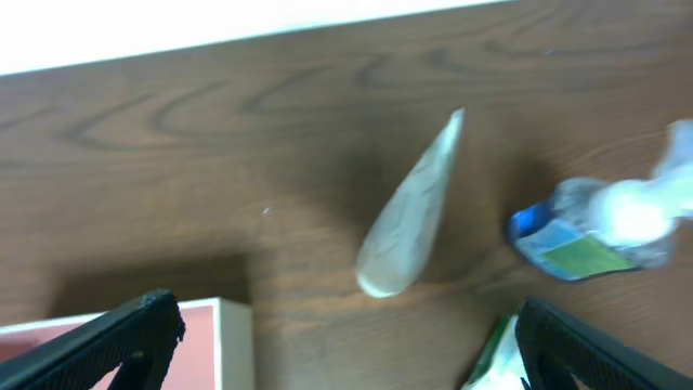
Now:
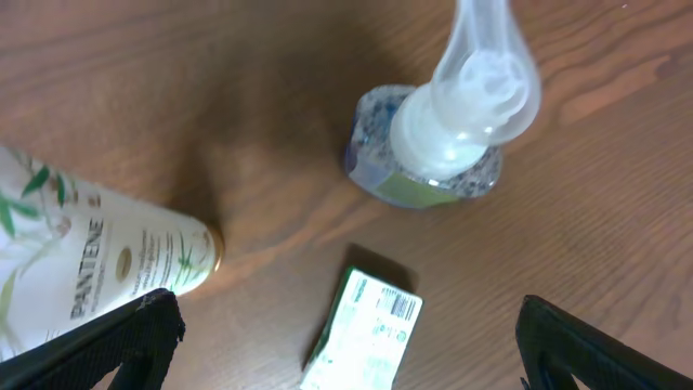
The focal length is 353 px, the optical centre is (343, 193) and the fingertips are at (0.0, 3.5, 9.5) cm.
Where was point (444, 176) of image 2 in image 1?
[634, 243]
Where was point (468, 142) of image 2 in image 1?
[668, 217]
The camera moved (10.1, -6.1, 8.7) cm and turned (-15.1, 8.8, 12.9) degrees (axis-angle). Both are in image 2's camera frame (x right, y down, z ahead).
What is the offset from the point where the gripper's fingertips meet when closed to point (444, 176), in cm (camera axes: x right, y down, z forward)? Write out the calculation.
Same point in image 1: (634, 243)
Lens distortion: small
Corrected for the turn = (634, 243) rotated by (15.1, -8.8, -12.9) degrees = (551, 95)
Parallax in x = 551 - 444 = 107 px
Pixels from centre = 551 - 343 = 208 px
Depth = (focal length * move right - pixels from centre * move ahead) / parallax = (353 * 10.1 - 208 * 8.7) / 107 = (3565.3 - 1809.6) / 107 = 1755.7 / 107 = 16.4 cm
Right of the camera = (x - centre x) * depth / focal length = (444 - 343) * 16.4 / 353 = 4.7 cm
Down from the camera = (y - centre y) * depth / focal length = (176 - 193) * 16.4 / 353 = -0.8 cm
Offset = (right, down, depth) - fingertips = (4.7, -0.8, 16.4) - (0.0, 3.5, 9.5) = (4.7, -4.3, 6.9) cm
Between the fingers? no
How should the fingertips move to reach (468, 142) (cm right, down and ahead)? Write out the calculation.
Same point in image 1: (668, 217)
Lens distortion: small
Corrected for the turn = (668, 217) rotated by (15.1, -8.8, -12.9) degrees = (578, 64)
Parallax in x = 578 - 468 = 110 px
Pixels from centre = 578 - 343 = 235 px
Depth = (focal length * move right - pixels from centre * move ahead) / parallax = (353 * 10.1 - 235 * 8.7) / 110 = (3565.3 - 2044.5) / 110 = 1520.8 / 110 = 13.8 cm
Right of the camera = (x - centre x) * depth / focal length = (468 - 343) * 13.8 / 353 = 4.9 cm
Down from the camera = (y - centre y) * depth / focal length = (142 - 193) * 13.8 / 353 = -2.0 cm
Offset = (right, down, depth) - fingertips = (4.9, -2.0, 13.8) - (0.0, 3.5, 9.5) = (4.9, -5.5, 4.3) cm
Between the fingers? no
